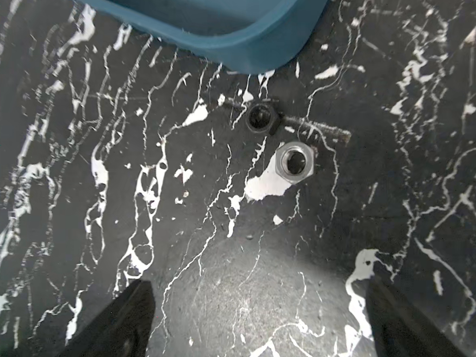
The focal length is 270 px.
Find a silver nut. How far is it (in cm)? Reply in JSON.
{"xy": [294, 156], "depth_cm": 17.7}
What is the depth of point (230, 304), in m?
0.17
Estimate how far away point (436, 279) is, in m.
0.14
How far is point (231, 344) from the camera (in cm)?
16.9
